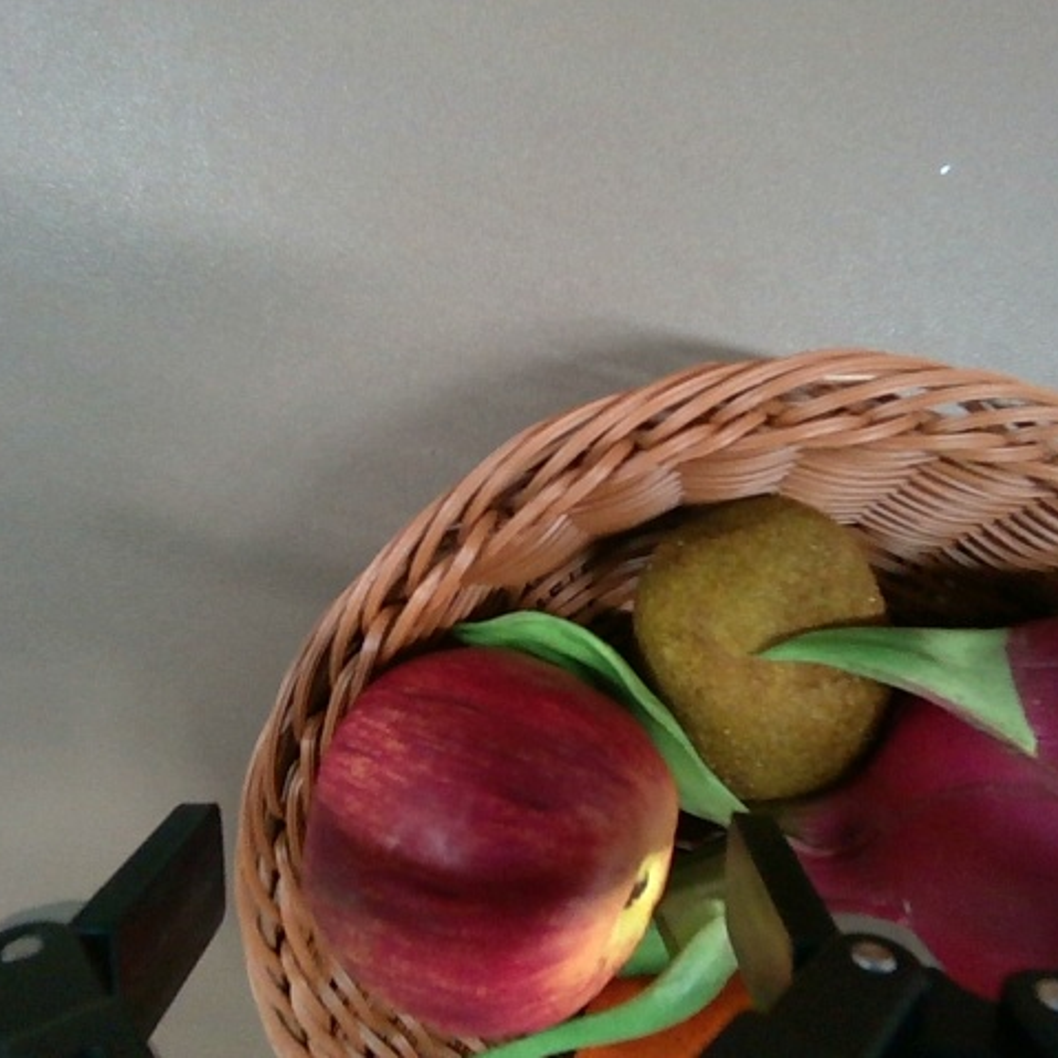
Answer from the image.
How wide does the brown round fruit measure? Answer in mm. -> 50
I want to know how far the basket is from the camera. Answer in mm. -> 163
Width of the red apple please. Answer in mm. -> 69
